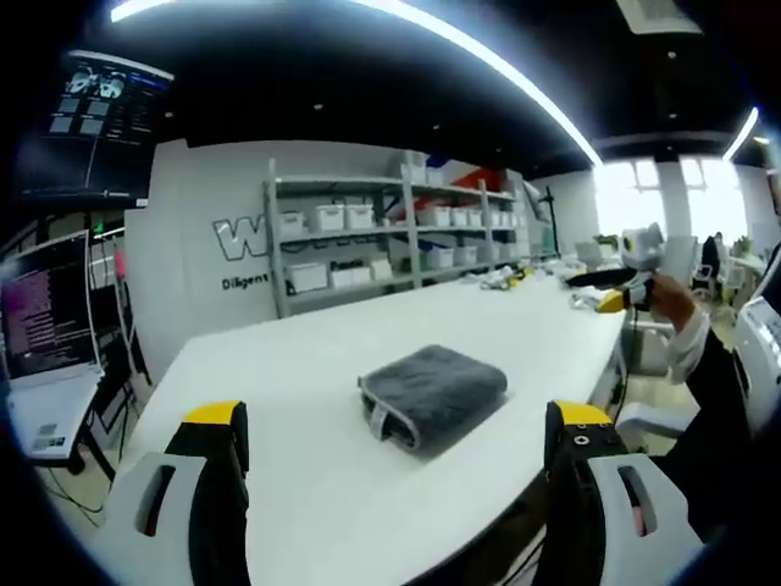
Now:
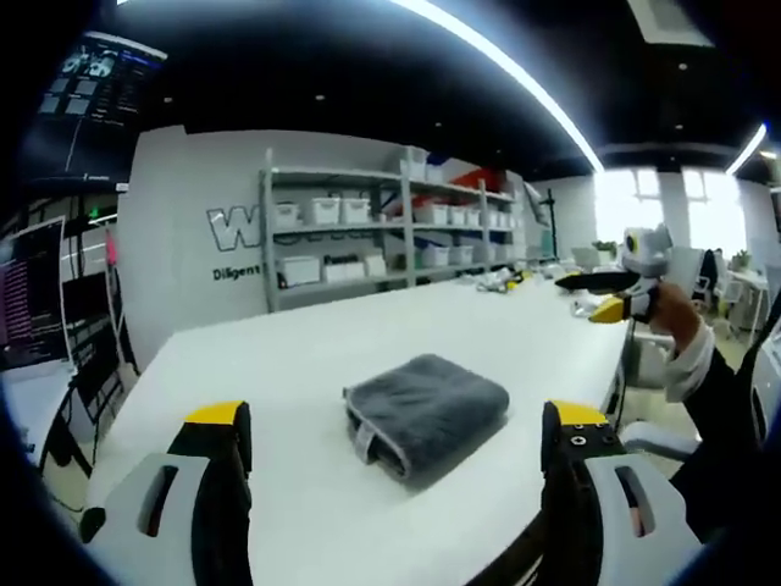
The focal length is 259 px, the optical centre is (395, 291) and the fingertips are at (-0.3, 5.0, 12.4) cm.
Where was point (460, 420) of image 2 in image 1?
[464, 397]
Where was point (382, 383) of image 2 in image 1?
[393, 371]
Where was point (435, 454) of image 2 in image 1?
[443, 426]
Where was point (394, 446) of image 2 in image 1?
[405, 419]
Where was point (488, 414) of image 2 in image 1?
[489, 393]
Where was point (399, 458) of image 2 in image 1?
[409, 430]
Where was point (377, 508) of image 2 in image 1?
[389, 478]
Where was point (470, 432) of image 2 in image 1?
[474, 408]
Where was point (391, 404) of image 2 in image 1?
[402, 387]
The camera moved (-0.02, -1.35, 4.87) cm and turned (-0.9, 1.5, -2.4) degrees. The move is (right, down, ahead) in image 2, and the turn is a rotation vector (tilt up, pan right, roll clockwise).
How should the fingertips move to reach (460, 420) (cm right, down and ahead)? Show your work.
Same point in image 1: (464, 397)
Lens distortion: too large to triangulate
Depth by eye ≈ 27.4 cm
Right of the camera ≈ 7.8 cm
Down from the camera ≈ 15.3 cm
Offset = (right, down, depth) - fingertips = (7.8, 15.3, 27.4) - (-0.3, 5.0, 12.4) = (8.1, 10.3, 15.0) cm
Between the fingers? no
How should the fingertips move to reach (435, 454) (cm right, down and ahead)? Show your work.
Same point in image 1: (443, 426)
Lens distortion: too large to triangulate
Depth by eye ≈ 23.7 cm
Right of the camera ≈ 4.3 cm
Down from the camera ≈ 17.6 cm
Offset = (right, down, depth) - fingertips = (4.3, 17.6, 23.7) - (-0.3, 5.0, 12.4) = (4.6, 12.6, 11.3) cm
Between the fingers? no
